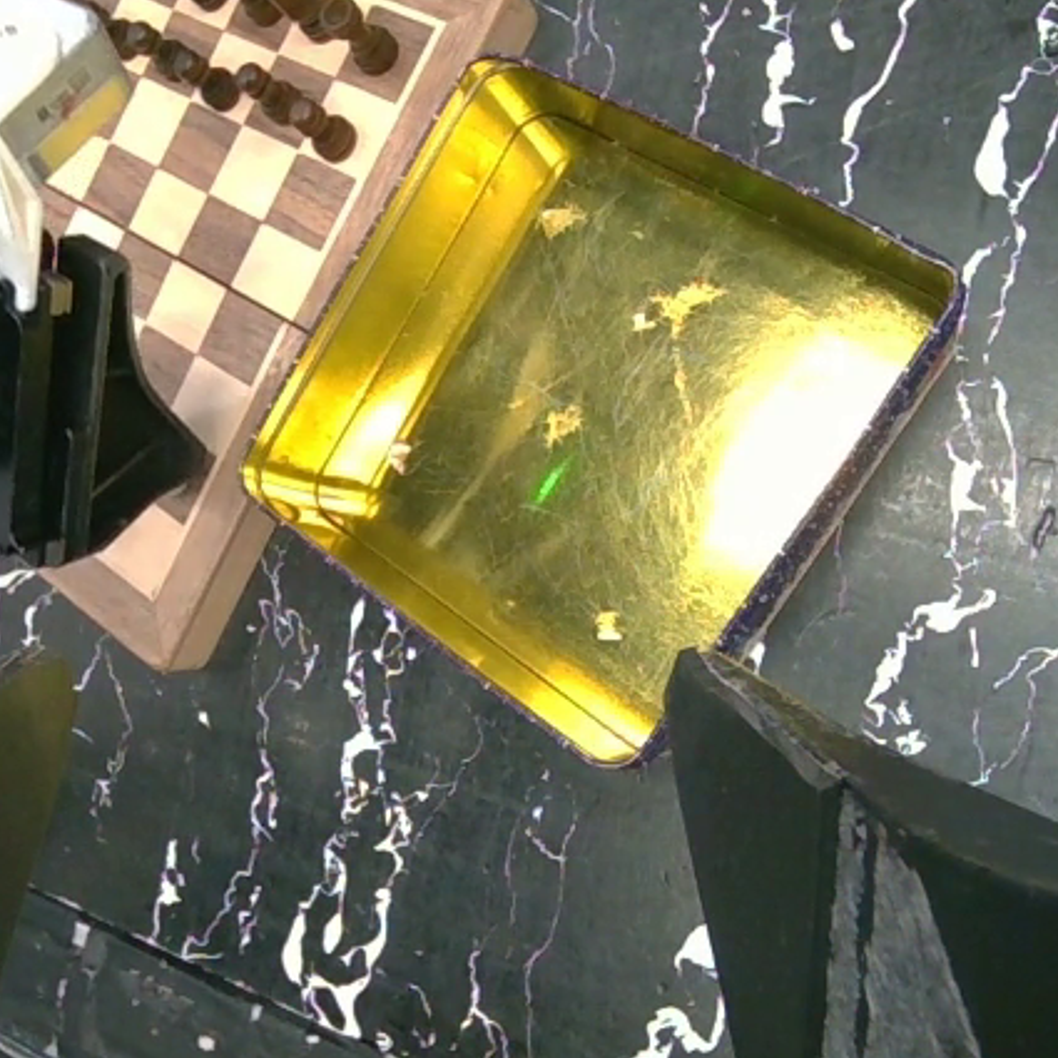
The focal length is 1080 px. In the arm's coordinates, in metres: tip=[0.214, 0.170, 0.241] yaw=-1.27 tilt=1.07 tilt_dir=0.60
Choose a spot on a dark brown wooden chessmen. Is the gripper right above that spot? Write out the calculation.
Dark brown wooden chessmen: pixel (374, 48)
Where the gripper would land: (720, 671)
Offset right in the picture ≈ -0.103 m
Offset up in the picture ≈ 0.224 m
Picture right, in the arm's axes = (cos(yaw), sin(yaw)) = (cos(-1.27), sin(-1.27)) = (0.296, -0.955)
Picture up, in the arm's axes = (-sin(yaw), cos(yaw)) = (0.955, 0.296)
Move = offset right × picture right + offset up × picture up = -0.103 × (0.296, -0.955) + 0.224 × (0.955, 0.296) = (0.183, 0.165) m
New position = tip + move = (0.214, 0.170) + (0.183, 0.165) = (0.397, 0.335) m
Length of the move = √(0.183² + 0.165²) = 0.246 m
Lined up (within 0.02 m)? 0.246 ≥ 0.02, so no
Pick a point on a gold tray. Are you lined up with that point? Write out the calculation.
Gold tray: pixel (631, 347)
Where the gripper would land: (720, 671)
Offset right in the picture ≈ -0.023 m
Offset up in the picture ≈ 0.110 m
Picture right, in the arm's axes = (cos(yaw), sin(yaw)) = (cos(-1.27), sin(-1.27)) = (0.296, -0.955)
Picture up, in the arm's axes = (-sin(yaw), cos(yaw)) = (0.955, 0.296)
Move = offset right × picture right + offset up × picture up = -0.023 × (0.296, -0.955) + 0.110 × (0.955, 0.296) = (0.098, 0.055) m
New position = tip + move = (0.214, 0.170) + (0.098, 0.055) = (0.312, 0.225) m
Length of the move = √(0.098² + 0.055²) = 0.112 m
Lined up (within 0.02 m)? 0.112 ≥ 0.02, so no
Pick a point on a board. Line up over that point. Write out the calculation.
Board: pixel (235, 217)
Where the gripper would land: (720, 671)
Offset right in the picture ≈ -0.169 m
Offset up in the picture ≈ 0.177 m
Picture right, in the arm's axes = (cos(yaw), sin(yaw)) = (cos(-1.27), sin(-1.27)) = (0.296, -0.955)
Picture up, in the arm's axes = (-sin(yaw), cos(yaw)) = (0.955, 0.296)
Move = offset right × picture right + offset up × picture up = -0.169 × (0.296, -0.955) + 0.177 × (0.955, 0.296) = (0.119, 0.214) m
New position = tip + move = (0.214, 0.170) + (0.119, 0.214) = (0.333, 0.384) m
Length of the move = √(0.119² + 0.214²) = 0.245 m
Lined up to begin with (within 0.02 m)? 0.245 ≥ 0.02, so no
